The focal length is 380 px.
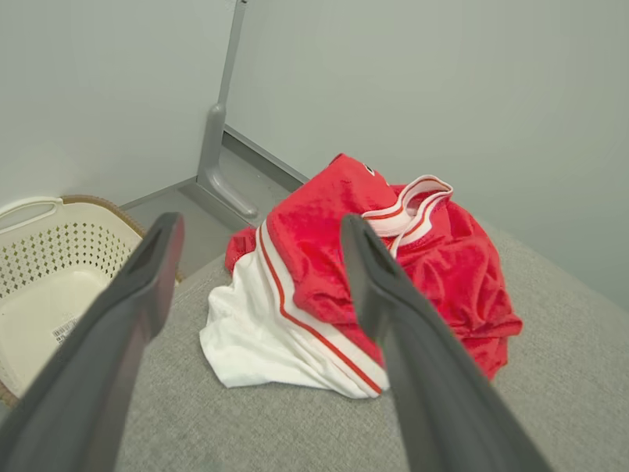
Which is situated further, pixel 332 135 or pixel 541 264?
pixel 332 135

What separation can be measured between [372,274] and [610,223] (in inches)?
28.72

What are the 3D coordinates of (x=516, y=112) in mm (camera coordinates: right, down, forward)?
(322, -200, 653)

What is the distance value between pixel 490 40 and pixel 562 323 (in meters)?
0.468

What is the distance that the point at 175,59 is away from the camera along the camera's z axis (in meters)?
0.546

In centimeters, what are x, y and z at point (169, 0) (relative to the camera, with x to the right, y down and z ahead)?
(-19.7, -32.6, 47.6)

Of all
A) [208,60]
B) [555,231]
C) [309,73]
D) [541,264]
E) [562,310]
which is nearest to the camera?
[562,310]

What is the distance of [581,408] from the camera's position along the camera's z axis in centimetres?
29.5

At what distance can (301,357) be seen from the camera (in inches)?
9.44

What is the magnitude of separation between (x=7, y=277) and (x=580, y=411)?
648 mm

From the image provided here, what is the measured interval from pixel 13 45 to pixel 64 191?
227mm

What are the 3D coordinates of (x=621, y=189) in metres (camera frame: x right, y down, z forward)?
(0.458, -0.072, 0.635)

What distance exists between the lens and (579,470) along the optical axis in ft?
0.851

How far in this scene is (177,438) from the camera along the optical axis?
0.656 ft

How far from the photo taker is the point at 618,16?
538 millimetres

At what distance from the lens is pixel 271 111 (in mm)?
889

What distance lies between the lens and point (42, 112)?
0.417 meters

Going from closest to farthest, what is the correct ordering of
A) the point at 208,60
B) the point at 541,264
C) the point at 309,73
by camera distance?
the point at 541,264 < the point at 208,60 < the point at 309,73

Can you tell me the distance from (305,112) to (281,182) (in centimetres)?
19.4

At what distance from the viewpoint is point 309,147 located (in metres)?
0.883

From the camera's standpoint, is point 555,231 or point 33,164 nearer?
point 33,164

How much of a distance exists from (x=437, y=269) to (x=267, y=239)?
115 mm
